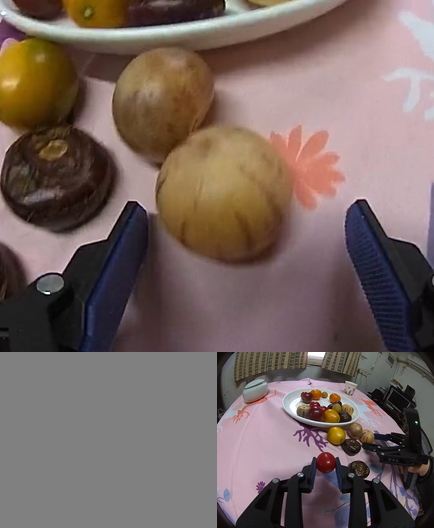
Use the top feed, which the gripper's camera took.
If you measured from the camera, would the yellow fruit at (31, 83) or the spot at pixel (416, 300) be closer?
Checking the yellow fruit at (31, 83) against the spot at pixel (416, 300), the one with less depth is the spot at pixel (416, 300).

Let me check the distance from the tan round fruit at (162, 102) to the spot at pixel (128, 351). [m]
The distance separating the tan round fruit at (162, 102) and the spot at pixel (128, 351) is roughly 0.082 metres.

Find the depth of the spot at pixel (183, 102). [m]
The depth of the spot at pixel (183, 102) is 0.119 metres.

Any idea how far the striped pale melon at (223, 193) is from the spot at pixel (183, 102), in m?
The distance separating the striped pale melon at (223, 193) and the spot at pixel (183, 102) is roughly 0.035 metres.

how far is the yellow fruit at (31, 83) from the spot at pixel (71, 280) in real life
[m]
As the crow flies, the spot at pixel (71, 280) to the yellow fruit at (31, 83) is 0.082 metres.

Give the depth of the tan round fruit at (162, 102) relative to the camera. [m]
From where the picture was taken, the tan round fruit at (162, 102) is about 0.119 metres away.

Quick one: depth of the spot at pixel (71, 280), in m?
The spot at pixel (71, 280) appears at a camera distance of 0.087 metres.

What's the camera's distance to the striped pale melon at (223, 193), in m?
In this image, the depth of the striped pale melon at (223, 193) is roughly 0.103 metres.

